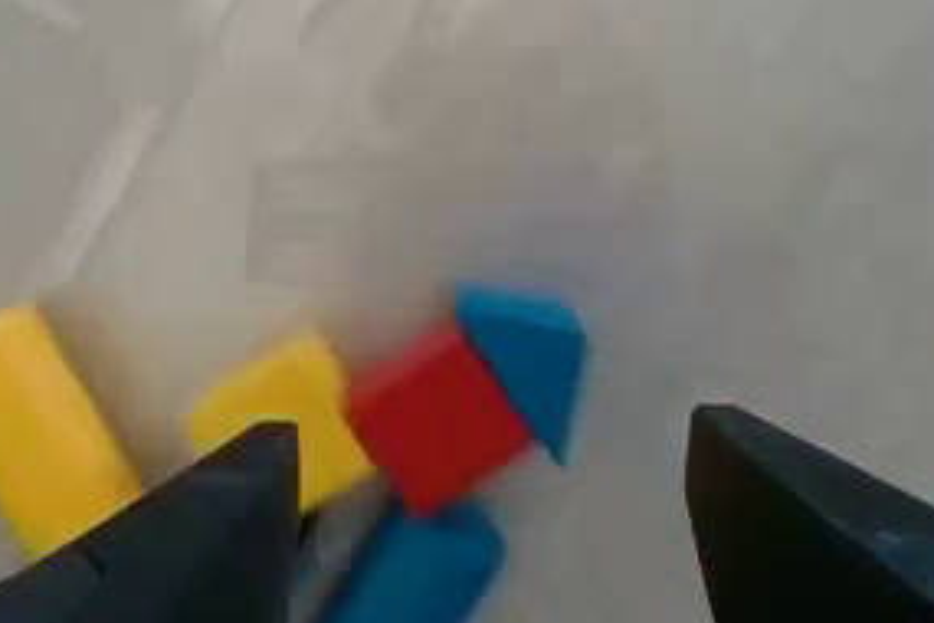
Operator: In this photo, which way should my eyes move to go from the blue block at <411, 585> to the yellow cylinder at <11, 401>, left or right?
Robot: left
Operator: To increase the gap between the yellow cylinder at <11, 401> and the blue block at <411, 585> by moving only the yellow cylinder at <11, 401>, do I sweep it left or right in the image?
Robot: left
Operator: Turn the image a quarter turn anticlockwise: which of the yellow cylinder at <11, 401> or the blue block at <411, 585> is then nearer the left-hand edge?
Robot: the yellow cylinder
